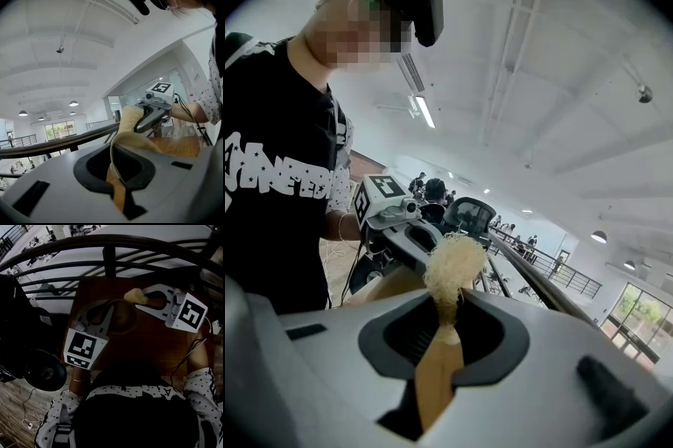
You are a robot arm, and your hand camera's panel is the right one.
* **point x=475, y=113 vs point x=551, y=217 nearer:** point x=475, y=113
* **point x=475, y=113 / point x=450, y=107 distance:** 2 feet
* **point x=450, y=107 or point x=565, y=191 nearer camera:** point x=450, y=107
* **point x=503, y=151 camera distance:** 13 feet
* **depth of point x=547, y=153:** 10 feet
